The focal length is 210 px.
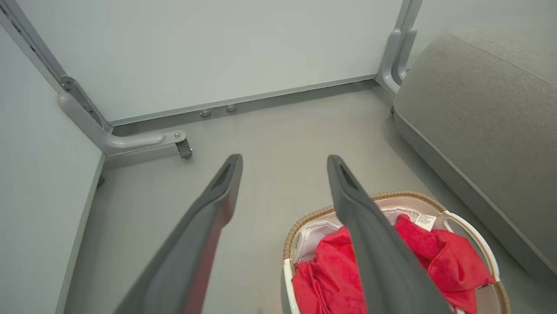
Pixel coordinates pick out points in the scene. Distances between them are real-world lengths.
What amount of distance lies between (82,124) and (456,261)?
830mm

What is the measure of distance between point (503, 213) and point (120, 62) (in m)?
0.99

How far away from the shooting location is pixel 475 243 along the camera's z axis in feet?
1.09

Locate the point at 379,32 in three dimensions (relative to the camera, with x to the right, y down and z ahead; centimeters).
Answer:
(34.6, -45.8, 71.2)

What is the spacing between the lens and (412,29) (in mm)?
724

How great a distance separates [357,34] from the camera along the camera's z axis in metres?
0.70

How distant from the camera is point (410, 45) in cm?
76.8

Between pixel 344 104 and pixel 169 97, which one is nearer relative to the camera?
pixel 169 97

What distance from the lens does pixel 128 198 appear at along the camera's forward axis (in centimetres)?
60.6

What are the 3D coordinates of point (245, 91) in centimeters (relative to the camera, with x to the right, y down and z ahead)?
(-12.0, -26.3, 74.9)

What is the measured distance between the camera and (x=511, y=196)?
1.230ft

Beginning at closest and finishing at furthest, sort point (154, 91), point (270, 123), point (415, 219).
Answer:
point (415, 219), point (154, 91), point (270, 123)

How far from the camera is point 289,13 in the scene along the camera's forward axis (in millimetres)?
598

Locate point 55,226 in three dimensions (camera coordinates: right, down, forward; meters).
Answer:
(-0.428, 0.118, 0.377)

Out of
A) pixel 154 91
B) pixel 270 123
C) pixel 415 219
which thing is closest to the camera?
pixel 415 219

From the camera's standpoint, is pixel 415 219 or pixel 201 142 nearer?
pixel 415 219

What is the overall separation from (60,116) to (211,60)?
40.6 centimetres

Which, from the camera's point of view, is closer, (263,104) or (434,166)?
(434,166)

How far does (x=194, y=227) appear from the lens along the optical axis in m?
0.07

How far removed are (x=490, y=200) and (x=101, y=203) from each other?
97.3 centimetres

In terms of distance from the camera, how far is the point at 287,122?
800 millimetres

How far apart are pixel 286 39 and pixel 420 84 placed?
0.41 metres

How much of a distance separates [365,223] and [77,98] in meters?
0.84
